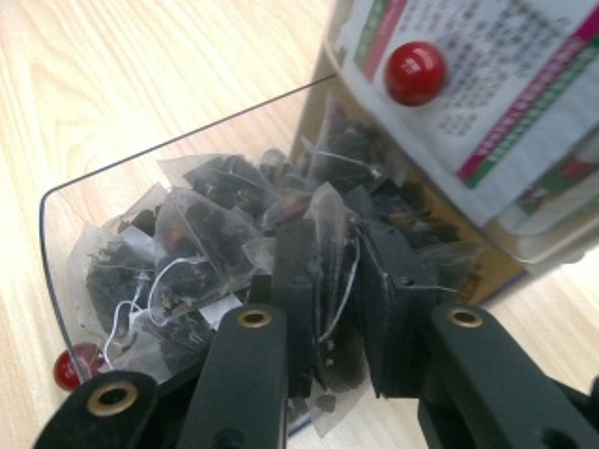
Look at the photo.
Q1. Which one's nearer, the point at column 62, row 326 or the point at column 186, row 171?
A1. point at column 62, row 326

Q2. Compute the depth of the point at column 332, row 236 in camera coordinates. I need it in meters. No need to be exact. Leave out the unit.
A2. 0.10

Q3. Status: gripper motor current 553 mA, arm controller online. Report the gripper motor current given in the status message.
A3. 553 mA

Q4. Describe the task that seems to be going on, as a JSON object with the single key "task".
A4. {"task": "picking up a tea bag from a clear container"}

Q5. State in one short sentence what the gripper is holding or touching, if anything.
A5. The gripper is holding a mesh tea bag between its fingers.

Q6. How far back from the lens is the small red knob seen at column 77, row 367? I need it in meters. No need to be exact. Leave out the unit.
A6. 0.14

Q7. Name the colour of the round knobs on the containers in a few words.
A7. Shiny red

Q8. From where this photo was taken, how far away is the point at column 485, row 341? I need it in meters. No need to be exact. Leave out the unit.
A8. 0.06

